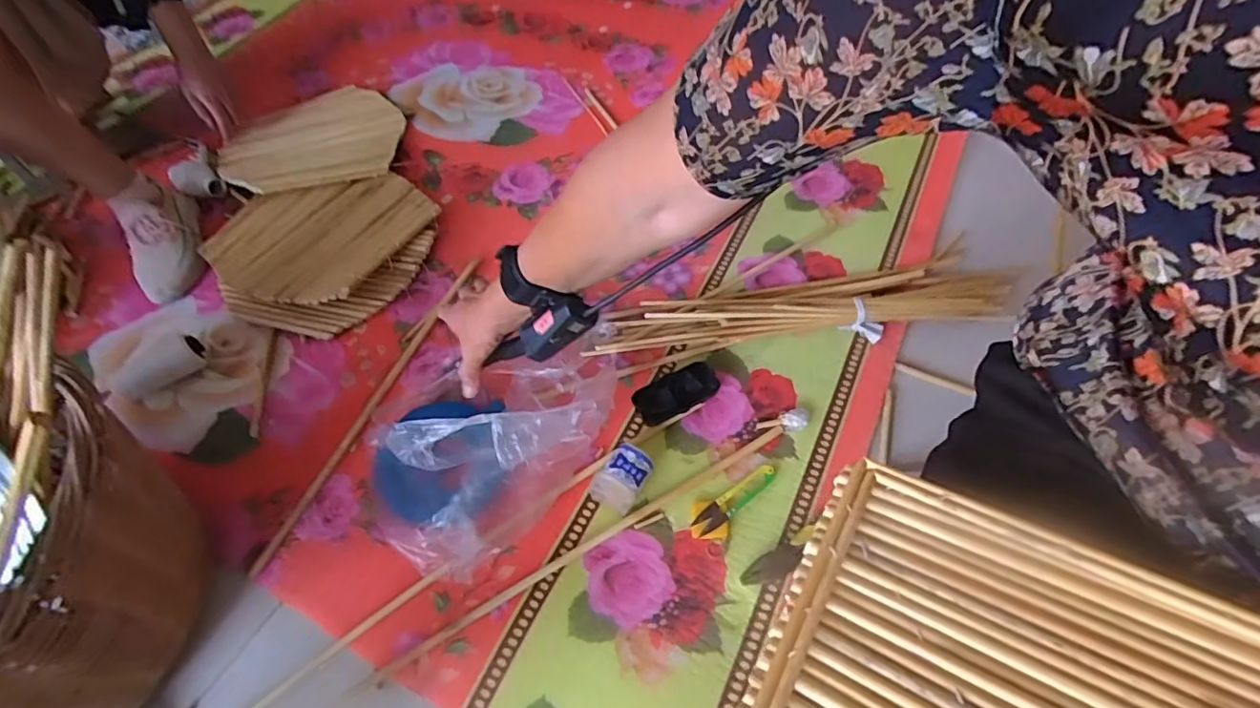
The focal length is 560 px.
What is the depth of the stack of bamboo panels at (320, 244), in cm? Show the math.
Edges: (201, 254), (440, 209)
Physical size ≈ 37.4 cm
Size in the image = √((440 - 201)² + (254 - 209)²) = 243 px
Depth = focal length × physical size / size in the image = 560 × 37.4 / 243 = 86.2 cm
